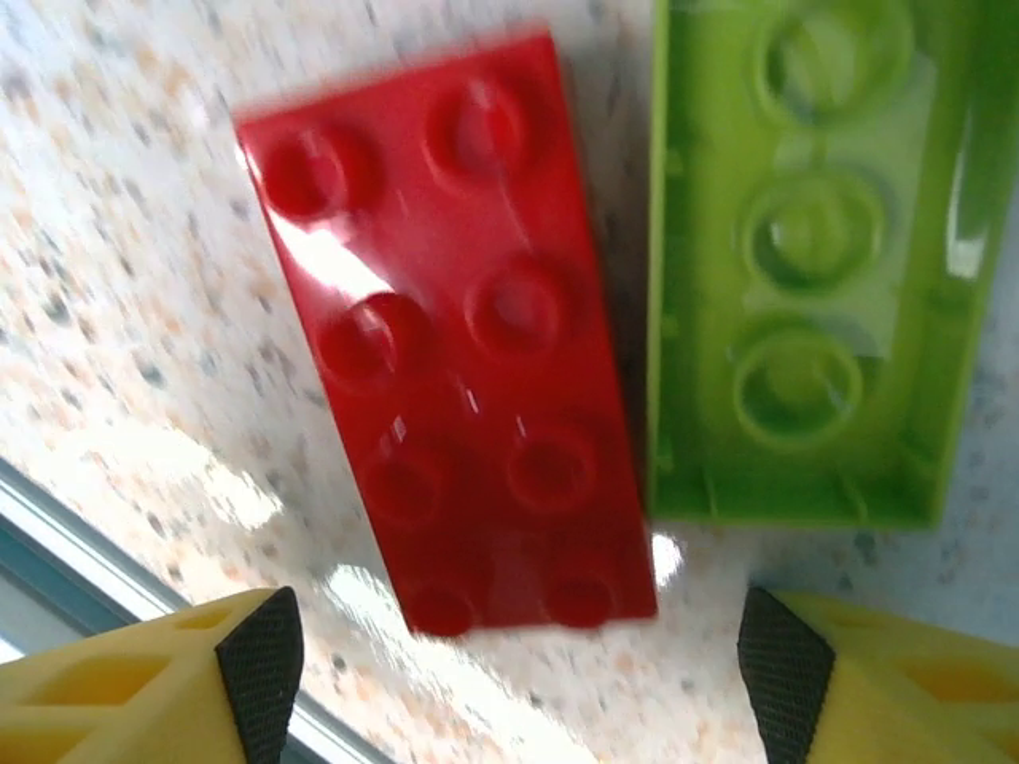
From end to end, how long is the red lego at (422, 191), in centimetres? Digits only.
5.9
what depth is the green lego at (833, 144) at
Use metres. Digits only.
0.059
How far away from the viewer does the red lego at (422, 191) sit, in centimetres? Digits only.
5.8
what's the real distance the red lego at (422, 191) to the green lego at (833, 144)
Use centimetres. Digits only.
3.9
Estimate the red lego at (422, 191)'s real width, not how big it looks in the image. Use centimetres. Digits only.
2.9
